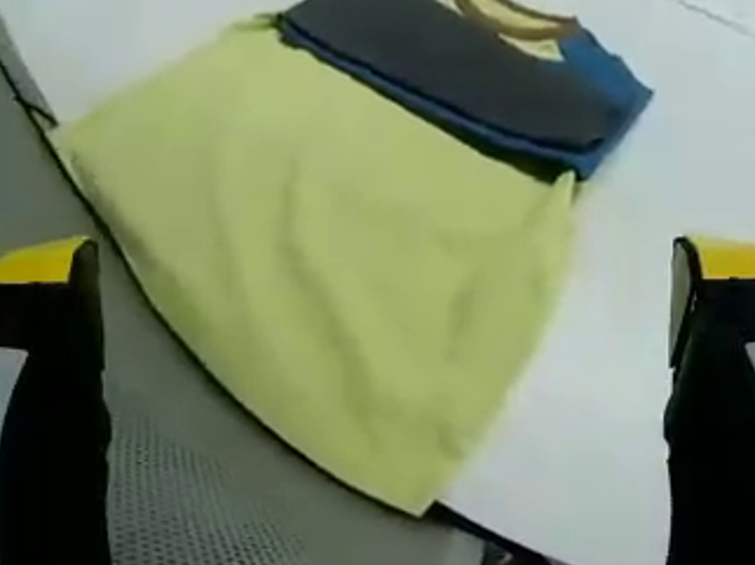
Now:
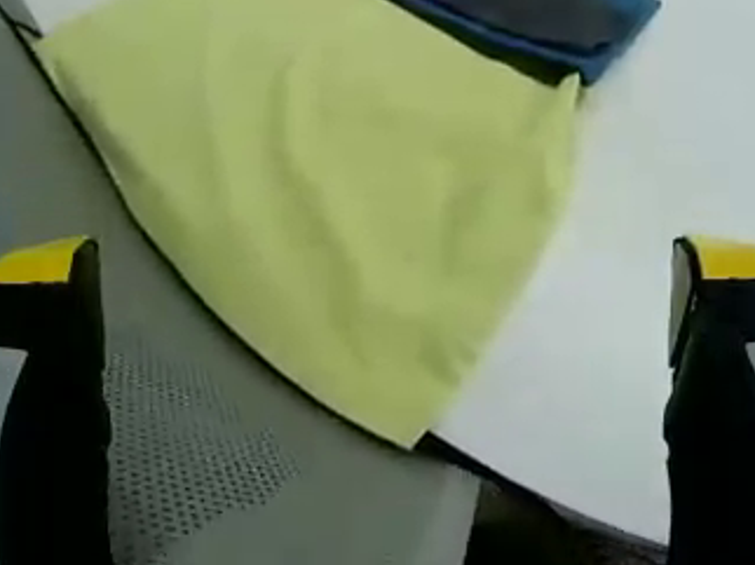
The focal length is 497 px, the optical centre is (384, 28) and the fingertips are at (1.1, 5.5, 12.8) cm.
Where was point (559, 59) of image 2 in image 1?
[556, 157]
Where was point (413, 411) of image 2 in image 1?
[421, 482]
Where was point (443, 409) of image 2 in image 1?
[448, 481]
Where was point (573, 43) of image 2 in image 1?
[569, 140]
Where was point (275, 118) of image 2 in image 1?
[287, 218]
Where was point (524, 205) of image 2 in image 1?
[524, 296]
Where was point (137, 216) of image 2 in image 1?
[153, 303]
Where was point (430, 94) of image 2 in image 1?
[434, 194]
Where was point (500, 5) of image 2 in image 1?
[499, 105]
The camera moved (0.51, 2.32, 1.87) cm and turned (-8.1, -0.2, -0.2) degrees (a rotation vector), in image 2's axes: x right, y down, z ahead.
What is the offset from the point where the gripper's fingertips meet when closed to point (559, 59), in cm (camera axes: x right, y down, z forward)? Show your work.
Same point in image 1: (556, 157)
Lens distortion: too large to triangulate
Depth ≈ 30.9 cm
Right of the camera ≈ 11.4 cm
Down from the camera ≈ 2.0 cm
From the fingertips = (right, down, depth) − fingertips = (11.4, 2.0, 30.9) − (1.1, 5.5, 12.8) = (10.3, -3.5, 18.1) cm
Is that point where the fingertips would close? no
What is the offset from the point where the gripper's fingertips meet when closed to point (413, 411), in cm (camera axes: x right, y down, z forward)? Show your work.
Same point in image 1: (421, 482)
Lens distortion: too large to triangulate
Depth ≈ 16.9 cm
Right of the camera ≈ 1.3 cm
Down from the camera ≈ 16.7 cm
From the fingertips = (right, down, depth) − fingertips = (1.3, 16.7, 16.9) − (1.1, 5.5, 12.8) = (0.2, 11.2, 4.1) cm
Is that point where the fingertips would close? no
